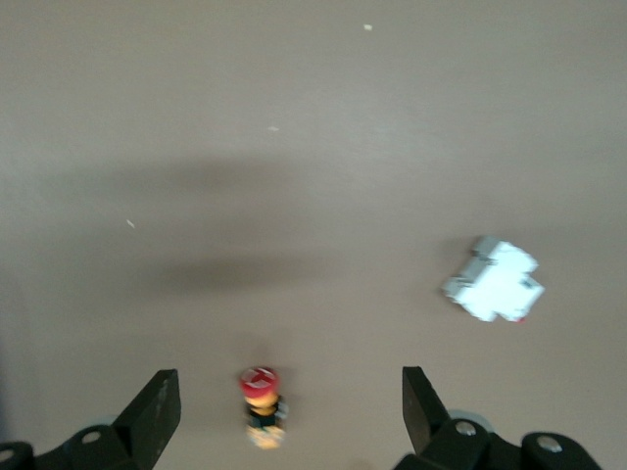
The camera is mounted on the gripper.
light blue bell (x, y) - light blue bell not found
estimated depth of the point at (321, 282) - 0.396 m
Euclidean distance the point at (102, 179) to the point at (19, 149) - 0.077 m
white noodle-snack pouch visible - NO
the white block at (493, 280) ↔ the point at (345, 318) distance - 0.154 m
